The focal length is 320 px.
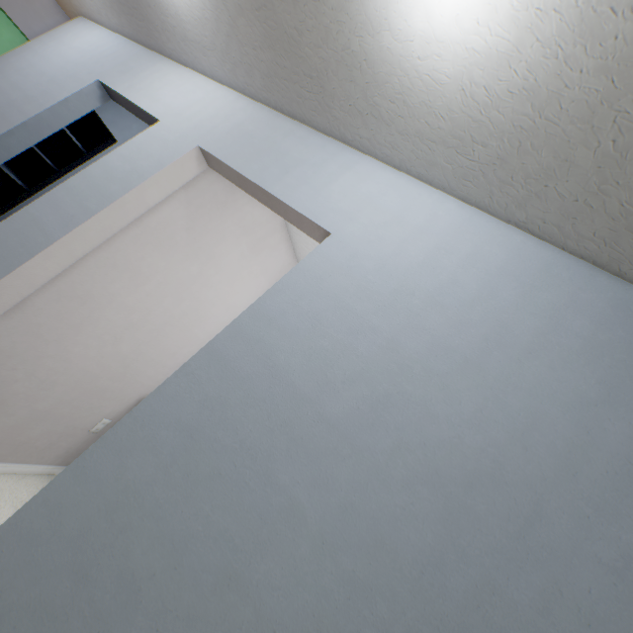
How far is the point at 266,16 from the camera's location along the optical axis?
1204 mm

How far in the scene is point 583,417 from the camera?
2.55 ft

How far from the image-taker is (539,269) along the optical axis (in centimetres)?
98

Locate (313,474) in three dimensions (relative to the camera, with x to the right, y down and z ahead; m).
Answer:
(-0.01, 0.40, 0.80)

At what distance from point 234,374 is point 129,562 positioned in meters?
0.51

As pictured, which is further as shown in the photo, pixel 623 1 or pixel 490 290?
pixel 490 290

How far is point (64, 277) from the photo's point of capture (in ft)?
5.18

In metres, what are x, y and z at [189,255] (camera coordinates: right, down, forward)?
(-0.82, -0.39, 2.04)

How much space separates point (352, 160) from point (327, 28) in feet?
1.40

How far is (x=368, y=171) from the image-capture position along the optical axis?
1284mm

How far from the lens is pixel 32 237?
1.39m

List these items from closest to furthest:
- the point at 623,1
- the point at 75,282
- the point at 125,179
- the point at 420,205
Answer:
the point at 623,1, the point at 420,205, the point at 125,179, the point at 75,282

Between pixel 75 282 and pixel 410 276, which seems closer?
pixel 410 276

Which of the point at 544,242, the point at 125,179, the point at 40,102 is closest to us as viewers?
the point at 544,242

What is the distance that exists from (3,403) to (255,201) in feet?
6.12

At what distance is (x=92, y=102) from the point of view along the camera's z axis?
206 centimetres

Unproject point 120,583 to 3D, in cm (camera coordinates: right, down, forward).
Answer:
(-47, 63, 75)

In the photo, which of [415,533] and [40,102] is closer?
[415,533]

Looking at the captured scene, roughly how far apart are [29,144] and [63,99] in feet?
1.17

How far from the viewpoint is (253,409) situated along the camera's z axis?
900 mm

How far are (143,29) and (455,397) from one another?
272 centimetres

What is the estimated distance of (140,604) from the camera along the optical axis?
0.73m

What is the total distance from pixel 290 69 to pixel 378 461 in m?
1.50
